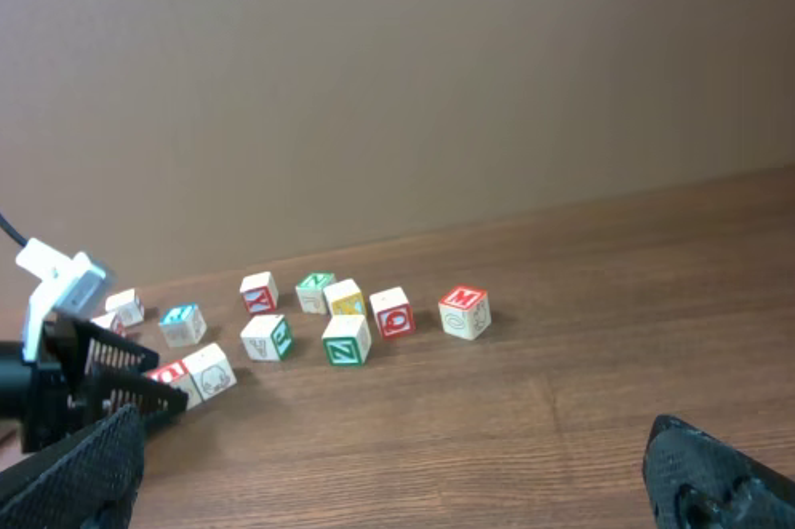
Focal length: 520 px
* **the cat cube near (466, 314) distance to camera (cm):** 41.8
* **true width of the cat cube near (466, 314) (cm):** 4.1
